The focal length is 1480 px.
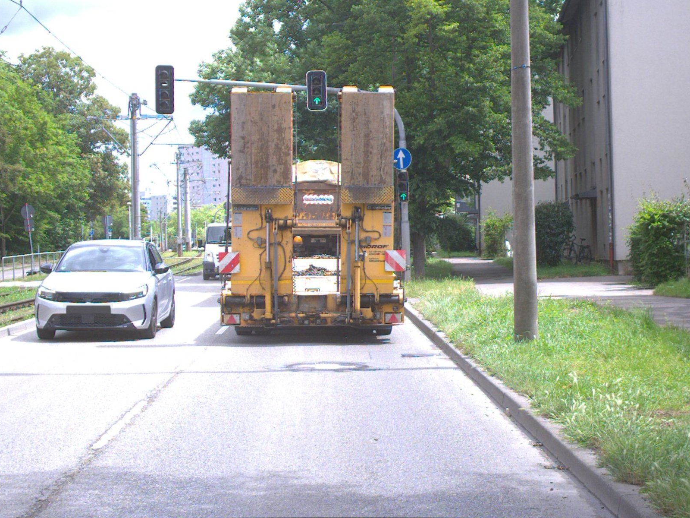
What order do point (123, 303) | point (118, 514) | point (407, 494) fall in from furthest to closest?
point (123, 303) > point (407, 494) > point (118, 514)

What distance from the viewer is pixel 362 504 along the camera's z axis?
8.42m

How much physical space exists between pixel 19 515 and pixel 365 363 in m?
9.65

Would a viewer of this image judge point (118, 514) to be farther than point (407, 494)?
No

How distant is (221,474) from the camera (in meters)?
9.35

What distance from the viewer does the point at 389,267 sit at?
778 inches

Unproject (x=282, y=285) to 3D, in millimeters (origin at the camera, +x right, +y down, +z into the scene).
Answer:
(-839, 347, 19793)

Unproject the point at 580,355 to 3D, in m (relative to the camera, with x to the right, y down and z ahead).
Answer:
(2.45, 1.00, 15.38)

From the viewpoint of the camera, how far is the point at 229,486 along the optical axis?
891cm

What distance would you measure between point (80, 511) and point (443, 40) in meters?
33.6

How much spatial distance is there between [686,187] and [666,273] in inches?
253

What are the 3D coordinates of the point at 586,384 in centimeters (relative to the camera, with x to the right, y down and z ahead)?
(202, 104, 1237)

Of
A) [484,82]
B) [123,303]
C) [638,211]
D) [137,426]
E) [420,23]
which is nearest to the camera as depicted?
[137,426]

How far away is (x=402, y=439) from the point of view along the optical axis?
11.0m

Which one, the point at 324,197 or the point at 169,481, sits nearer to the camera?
the point at 169,481

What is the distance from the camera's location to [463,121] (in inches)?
1568

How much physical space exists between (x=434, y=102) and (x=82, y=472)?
106 feet

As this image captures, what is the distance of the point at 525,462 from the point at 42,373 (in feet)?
25.5

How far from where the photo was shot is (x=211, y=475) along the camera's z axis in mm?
9385

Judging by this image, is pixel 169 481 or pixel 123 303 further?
pixel 123 303

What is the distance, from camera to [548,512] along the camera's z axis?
8121mm

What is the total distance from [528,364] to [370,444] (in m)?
4.09

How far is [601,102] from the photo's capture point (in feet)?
164
